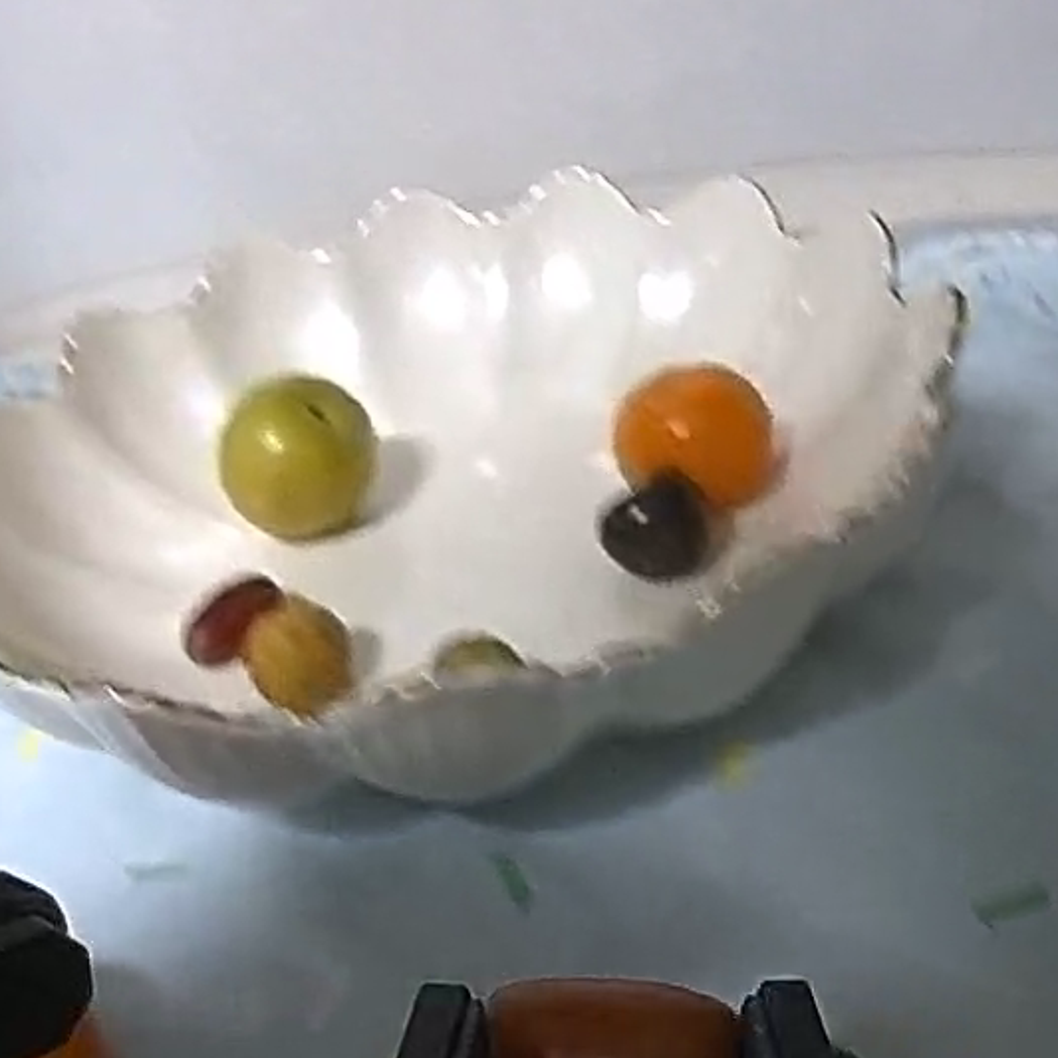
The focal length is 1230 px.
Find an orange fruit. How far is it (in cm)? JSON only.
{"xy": [697, 427], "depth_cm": 32.5}
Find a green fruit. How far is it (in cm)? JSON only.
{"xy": [300, 445], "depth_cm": 33.5}
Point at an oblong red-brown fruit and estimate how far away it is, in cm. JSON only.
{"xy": [588, 1055], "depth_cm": 11.7}
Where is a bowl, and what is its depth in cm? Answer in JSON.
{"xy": [489, 346], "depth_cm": 41.2}
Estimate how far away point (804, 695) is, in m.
0.284
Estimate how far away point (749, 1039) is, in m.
0.115
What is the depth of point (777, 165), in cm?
42.6
